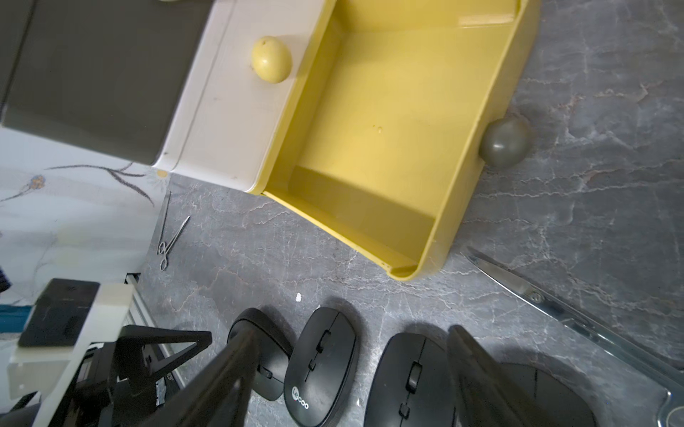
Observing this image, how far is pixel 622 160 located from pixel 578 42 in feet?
0.265

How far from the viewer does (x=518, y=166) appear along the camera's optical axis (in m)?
0.167

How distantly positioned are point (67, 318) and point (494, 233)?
0.940ft

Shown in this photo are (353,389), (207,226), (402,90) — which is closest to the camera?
(353,389)

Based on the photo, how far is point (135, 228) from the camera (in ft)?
1.794

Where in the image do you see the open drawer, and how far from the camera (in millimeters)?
(388,110), 232 millimeters

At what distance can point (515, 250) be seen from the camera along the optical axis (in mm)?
160

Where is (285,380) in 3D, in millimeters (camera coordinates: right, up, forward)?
(-54, -144, 213)

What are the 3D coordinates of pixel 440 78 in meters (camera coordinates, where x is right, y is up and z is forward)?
(0.082, 0.105, 0.210)

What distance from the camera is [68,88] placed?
11.4cm

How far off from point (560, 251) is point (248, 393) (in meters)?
0.180

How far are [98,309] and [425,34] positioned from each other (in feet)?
1.087

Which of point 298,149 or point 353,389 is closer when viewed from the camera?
point 353,389

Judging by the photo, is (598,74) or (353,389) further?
(353,389)

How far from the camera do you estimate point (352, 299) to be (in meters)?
0.222

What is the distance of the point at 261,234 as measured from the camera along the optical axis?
0.314 metres

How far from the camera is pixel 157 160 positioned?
0.497 ft

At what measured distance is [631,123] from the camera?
5.50 inches
